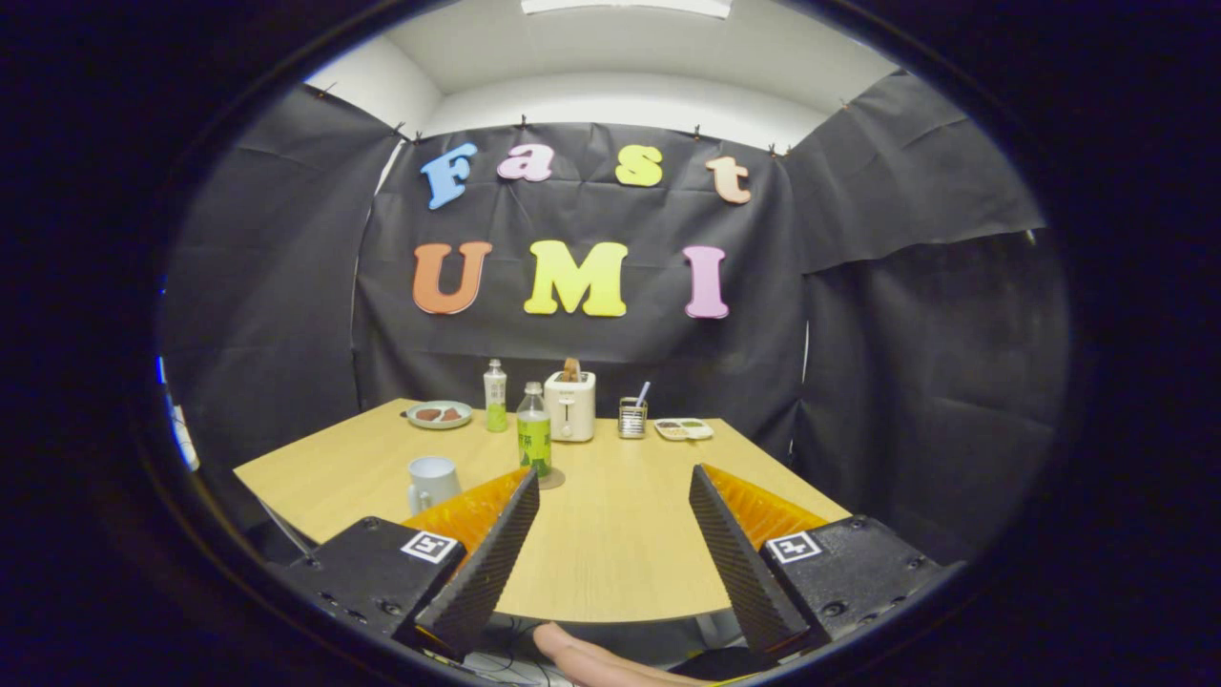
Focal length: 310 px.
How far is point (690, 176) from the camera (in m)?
1.042
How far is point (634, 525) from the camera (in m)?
0.378
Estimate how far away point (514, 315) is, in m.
1.014
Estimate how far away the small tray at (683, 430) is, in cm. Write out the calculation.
Physical size ≈ 16.2 cm
Opposite edges: (655, 429), (713, 429)
Apparent size = 713 - 655 = 58 px
Depth = focal length · physical size / apparent size = 310 · 16.2 / 58 = 86.6 cm
